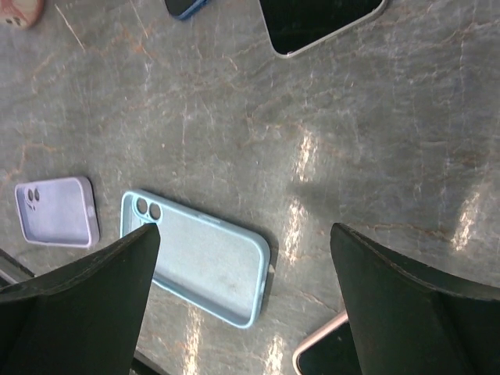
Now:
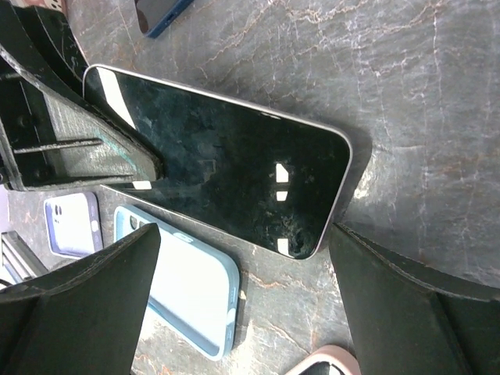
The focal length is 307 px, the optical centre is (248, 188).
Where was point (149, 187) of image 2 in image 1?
moved
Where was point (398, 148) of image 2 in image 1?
[425, 143]
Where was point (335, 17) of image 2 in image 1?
[375, 29]
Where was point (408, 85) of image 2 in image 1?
[437, 93]
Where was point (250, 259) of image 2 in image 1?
[280, 237]
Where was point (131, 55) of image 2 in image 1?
[140, 37]
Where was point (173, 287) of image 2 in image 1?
[192, 267]
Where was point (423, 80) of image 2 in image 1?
[449, 90]
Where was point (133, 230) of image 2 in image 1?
[140, 214]
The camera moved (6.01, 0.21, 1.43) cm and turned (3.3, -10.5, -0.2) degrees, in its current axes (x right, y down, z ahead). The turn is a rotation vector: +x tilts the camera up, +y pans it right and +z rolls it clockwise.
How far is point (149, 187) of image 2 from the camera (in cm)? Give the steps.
In image 1: it moved, so can't triangulate
Estimated depth ≈ 17.7 cm
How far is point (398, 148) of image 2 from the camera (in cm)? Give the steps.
In image 1: (425, 143)
Lens distortion: small
Without the rotation = (425, 143) rotated by (-3.3, 10.5, 0.2) degrees = (508, 157)
Disparity in x = 508 − 398 = 110 px
Pixels from centre = 508 − 248 = 260 px
Depth = (focal length × move right − pixels from centre × move ahead) / disparity = (307 × 6.01 − 260 × 1.43) / 110 = (1845.07 − 371.8) / 110 = 1473.27 / 110 = 13.4 cm
